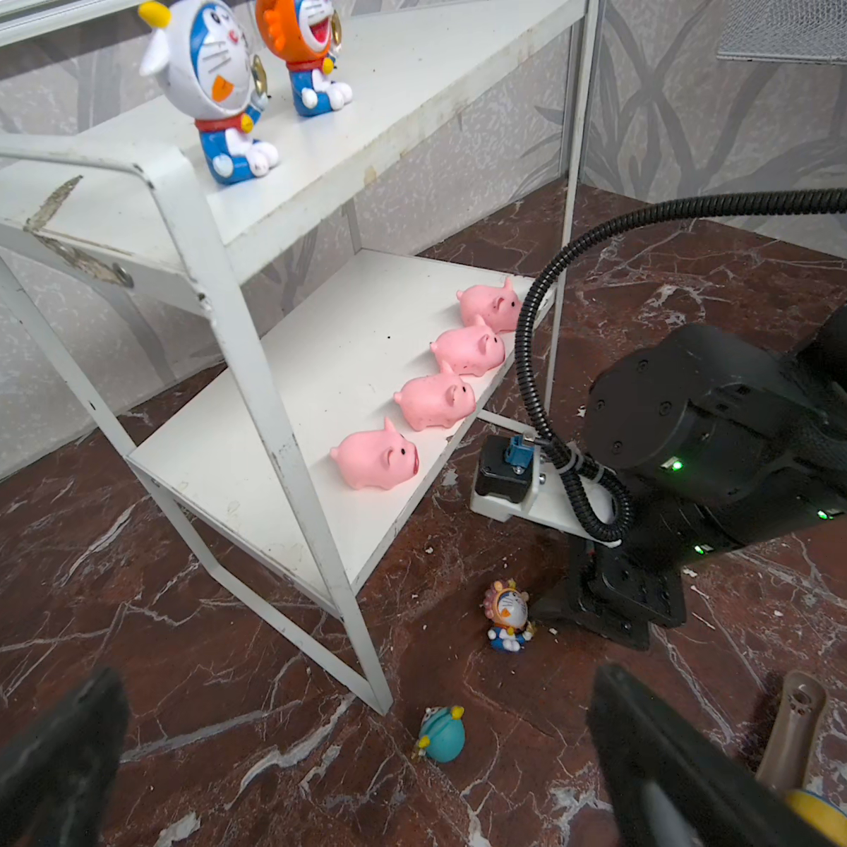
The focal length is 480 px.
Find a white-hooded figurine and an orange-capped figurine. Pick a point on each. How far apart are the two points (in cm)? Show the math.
White-hooded figurine: pixel (202, 63), depth ≈ 13.0 cm
Orange-capped figurine: pixel (315, 27), depth ≈ 17.0 cm
Difference across the image ≈ 4.9 cm
Depth difference = 17.0 - 13.0 = 4.0 cm
Distance = sqrt(difference across the image^2 + depth difference^2) = sqrt(4.9^2 + 4.0^2) = 6.3 cm
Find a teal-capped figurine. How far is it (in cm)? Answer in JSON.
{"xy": [442, 725], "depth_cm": 29.9}
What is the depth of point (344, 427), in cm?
31.8
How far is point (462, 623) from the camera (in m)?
0.38
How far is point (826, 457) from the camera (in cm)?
19.6
